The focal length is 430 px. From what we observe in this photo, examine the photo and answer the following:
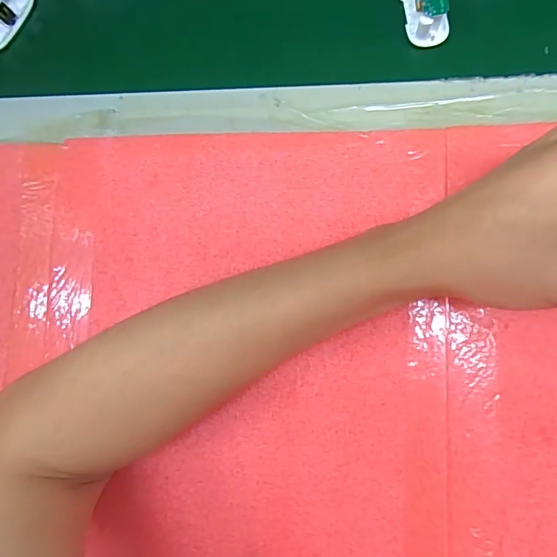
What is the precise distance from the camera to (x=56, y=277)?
0.296 meters

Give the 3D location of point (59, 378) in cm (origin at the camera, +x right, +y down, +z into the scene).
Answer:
(-11.2, 5.1, 22.1)

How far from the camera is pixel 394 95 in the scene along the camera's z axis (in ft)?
0.943

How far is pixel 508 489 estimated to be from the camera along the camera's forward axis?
251mm

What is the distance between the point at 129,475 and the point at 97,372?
0.359 feet

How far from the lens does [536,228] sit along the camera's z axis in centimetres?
18.5

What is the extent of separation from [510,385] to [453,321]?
0.049m

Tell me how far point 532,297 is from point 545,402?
9.7 cm

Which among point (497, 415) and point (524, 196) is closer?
point (524, 196)

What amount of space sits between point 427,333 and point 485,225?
88mm

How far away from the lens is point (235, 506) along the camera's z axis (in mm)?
269

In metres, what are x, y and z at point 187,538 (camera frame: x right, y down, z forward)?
(-0.056, 0.161, 0.269)

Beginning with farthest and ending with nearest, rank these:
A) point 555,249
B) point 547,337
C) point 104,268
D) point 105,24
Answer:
point 105,24 > point 104,268 > point 547,337 > point 555,249

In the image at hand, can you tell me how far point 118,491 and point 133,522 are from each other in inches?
0.82

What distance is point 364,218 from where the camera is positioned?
27.4 cm

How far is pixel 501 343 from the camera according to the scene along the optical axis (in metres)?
0.258

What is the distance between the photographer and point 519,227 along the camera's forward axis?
0.617 ft

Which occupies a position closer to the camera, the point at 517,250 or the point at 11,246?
the point at 517,250

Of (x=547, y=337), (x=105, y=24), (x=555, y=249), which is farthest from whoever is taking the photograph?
(x=105, y=24)

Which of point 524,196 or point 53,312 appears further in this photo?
point 53,312

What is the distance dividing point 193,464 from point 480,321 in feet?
0.655

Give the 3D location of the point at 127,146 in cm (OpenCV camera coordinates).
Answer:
(-10.5, -9.2, 29.8)

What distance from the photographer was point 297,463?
266 mm
